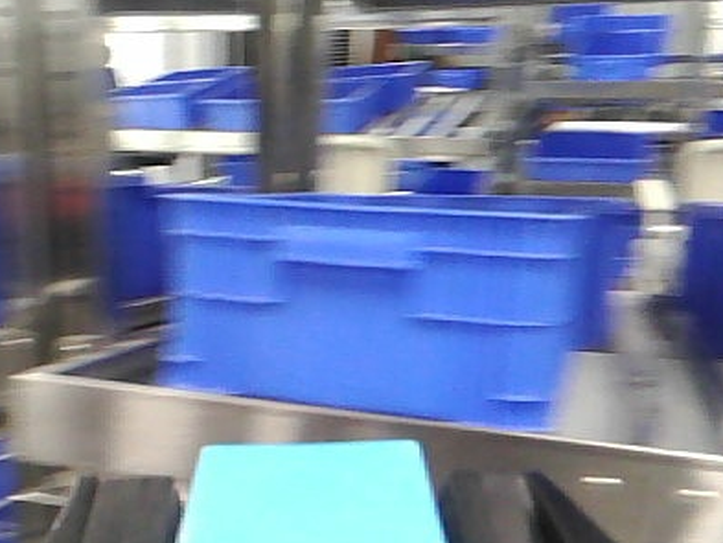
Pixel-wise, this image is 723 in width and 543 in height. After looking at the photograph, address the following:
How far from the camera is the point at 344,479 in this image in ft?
0.353

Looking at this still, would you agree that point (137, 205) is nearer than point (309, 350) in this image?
No

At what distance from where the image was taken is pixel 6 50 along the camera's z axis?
2.467 ft

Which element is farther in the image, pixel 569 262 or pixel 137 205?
pixel 137 205

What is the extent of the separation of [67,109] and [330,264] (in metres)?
0.268

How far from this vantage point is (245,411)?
67.8 cm

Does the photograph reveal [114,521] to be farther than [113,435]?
No

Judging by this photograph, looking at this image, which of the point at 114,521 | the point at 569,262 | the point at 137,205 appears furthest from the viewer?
the point at 137,205

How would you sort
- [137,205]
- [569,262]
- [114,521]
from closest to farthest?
[114,521], [569,262], [137,205]

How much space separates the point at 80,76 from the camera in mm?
758

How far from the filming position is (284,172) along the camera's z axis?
50.65 inches

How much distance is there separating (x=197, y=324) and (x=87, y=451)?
0.134 meters

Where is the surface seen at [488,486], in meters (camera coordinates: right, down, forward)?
(0.015, 0.025, 0.107)

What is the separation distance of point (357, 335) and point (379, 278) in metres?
0.048

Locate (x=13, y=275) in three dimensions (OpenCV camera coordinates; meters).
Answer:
(-0.295, 0.003, 0.757)

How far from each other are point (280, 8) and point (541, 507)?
1123 mm

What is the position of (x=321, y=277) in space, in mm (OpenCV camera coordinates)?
(-31, 4, 686)

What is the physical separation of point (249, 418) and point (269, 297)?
0.095 m

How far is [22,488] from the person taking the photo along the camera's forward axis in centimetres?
73.1

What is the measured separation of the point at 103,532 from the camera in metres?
0.097

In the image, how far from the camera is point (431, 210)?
664 millimetres

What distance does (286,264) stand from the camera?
2.287ft

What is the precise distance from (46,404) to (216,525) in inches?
26.19
